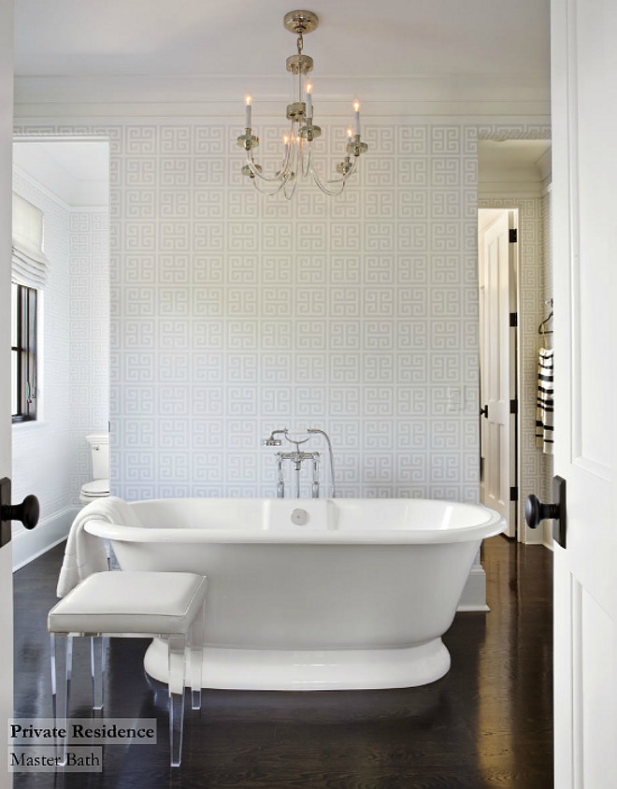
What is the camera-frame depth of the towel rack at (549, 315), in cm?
453.9
